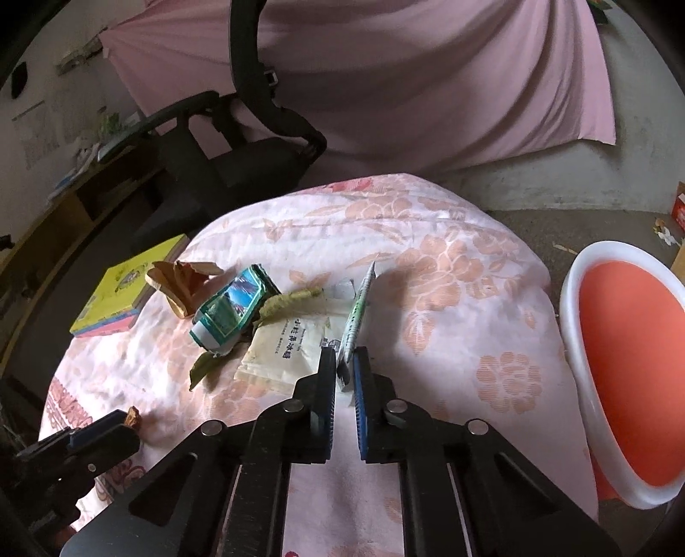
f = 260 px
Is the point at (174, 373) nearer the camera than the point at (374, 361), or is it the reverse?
the point at (374, 361)
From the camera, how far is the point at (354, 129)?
approx. 77.9 centimeters
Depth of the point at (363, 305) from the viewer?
approx. 13.9 centimeters
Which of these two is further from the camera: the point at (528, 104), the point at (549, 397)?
the point at (528, 104)
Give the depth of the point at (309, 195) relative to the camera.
approx. 22.5 centimeters
